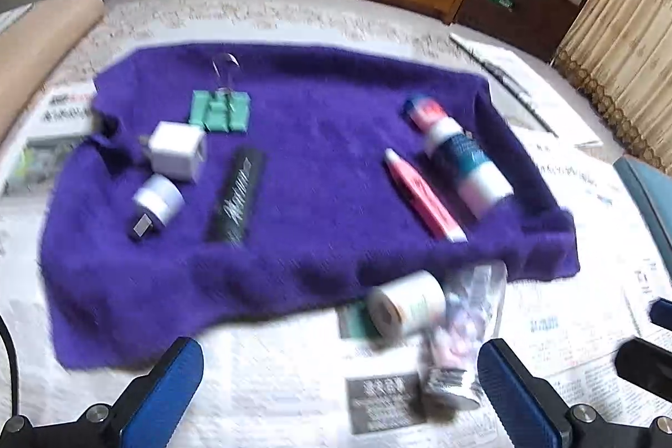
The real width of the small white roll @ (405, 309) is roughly 0.040 meters.
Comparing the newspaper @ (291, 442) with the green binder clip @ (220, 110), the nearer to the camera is the newspaper.
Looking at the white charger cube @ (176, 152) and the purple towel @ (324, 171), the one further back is the purple towel.
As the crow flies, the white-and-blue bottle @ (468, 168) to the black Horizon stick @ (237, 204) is 0.154 meters.
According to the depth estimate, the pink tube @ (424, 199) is 0.216 meters from the camera.
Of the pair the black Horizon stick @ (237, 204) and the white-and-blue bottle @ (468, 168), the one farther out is the white-and-blue bottle.
